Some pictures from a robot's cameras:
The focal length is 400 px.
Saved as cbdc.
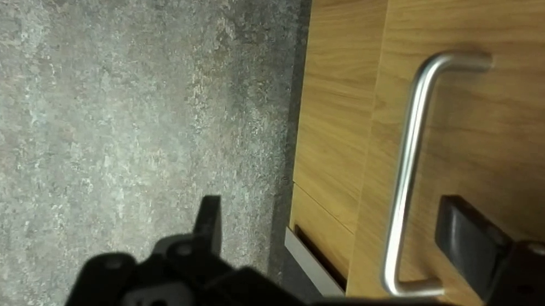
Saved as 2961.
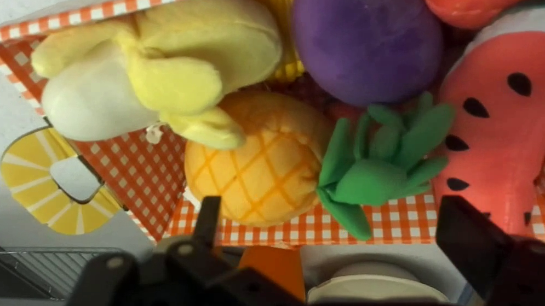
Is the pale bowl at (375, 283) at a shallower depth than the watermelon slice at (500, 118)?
no
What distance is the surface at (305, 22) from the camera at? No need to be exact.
0.20 m
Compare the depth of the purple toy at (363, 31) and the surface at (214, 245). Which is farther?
the purple toy at (363, 31)
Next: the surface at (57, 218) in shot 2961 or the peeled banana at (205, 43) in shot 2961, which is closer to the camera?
the peeled banana at (205, 43) in shot 2961
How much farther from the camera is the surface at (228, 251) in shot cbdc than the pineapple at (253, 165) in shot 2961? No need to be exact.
0.77 m
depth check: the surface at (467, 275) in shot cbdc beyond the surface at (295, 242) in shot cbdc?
no
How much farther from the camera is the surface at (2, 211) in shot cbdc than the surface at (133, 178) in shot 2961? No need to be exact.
0.54 m
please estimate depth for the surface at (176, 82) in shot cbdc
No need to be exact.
0.84 m
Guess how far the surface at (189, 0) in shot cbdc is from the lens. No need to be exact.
0.80 m
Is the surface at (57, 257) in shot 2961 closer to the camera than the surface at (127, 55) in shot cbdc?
yes
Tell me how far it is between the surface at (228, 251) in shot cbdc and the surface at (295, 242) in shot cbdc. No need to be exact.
0.24 m
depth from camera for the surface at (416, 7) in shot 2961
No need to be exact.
0.19 m
